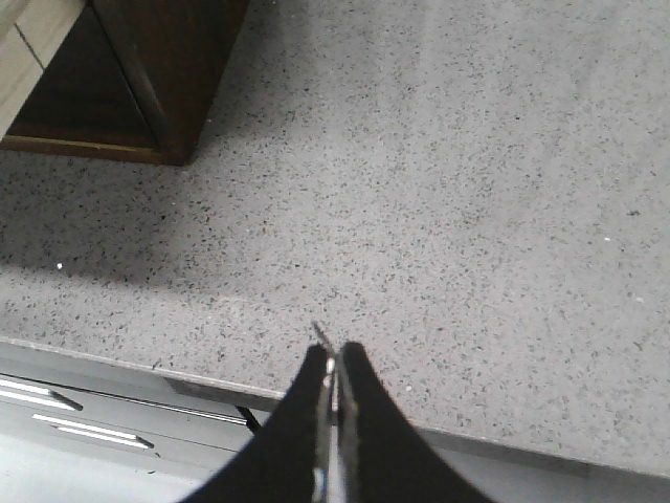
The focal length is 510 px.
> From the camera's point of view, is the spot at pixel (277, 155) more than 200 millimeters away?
Yes.
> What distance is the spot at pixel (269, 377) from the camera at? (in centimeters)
Around 26.3 centimeters.
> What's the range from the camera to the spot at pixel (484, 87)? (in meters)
Around 0.366 meters.
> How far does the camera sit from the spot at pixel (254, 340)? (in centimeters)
Around 27.4 centimeters.
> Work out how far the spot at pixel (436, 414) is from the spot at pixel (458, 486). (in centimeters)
Around 19.6 centimeters.
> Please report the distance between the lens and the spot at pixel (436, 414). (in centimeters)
Around 25.1 centimeters.
